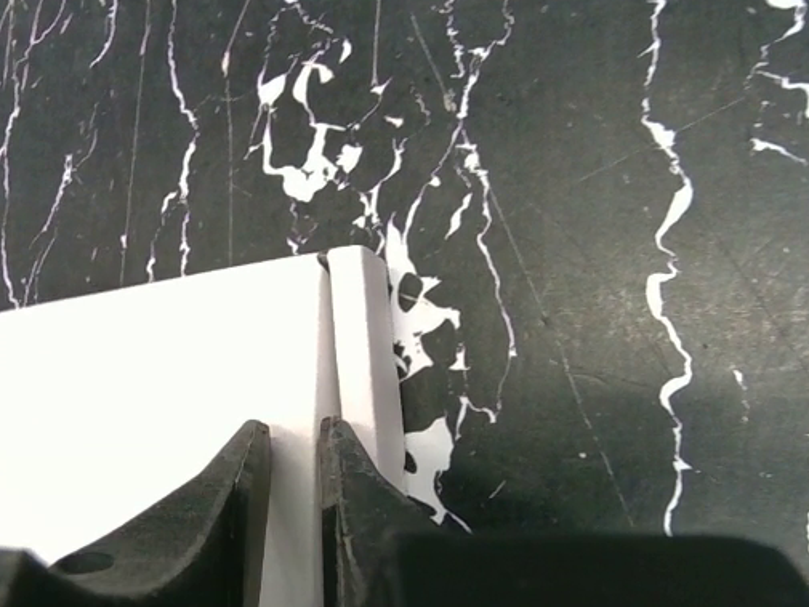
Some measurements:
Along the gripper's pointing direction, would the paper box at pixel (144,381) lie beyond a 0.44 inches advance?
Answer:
Yep
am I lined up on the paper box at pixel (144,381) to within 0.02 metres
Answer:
Nope
